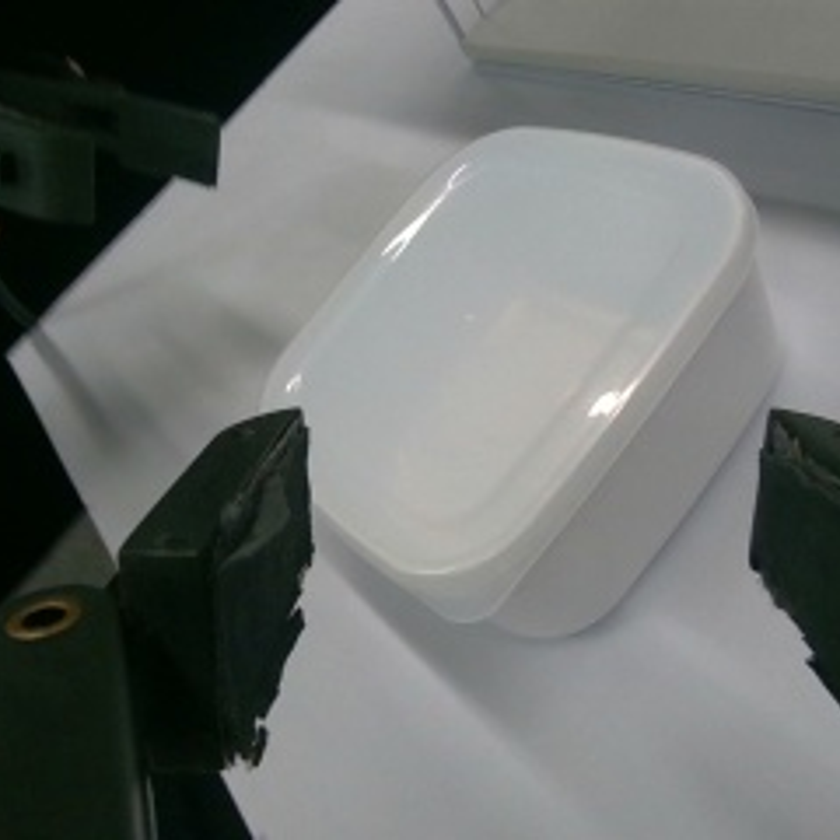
> Looking at the white container at (526, 369), how wide is it?
Roughly 11.8cm.
> What's the distance from my viewpoint to the white container at (526, 369)?
It's roughly 17.5cm from the lens.
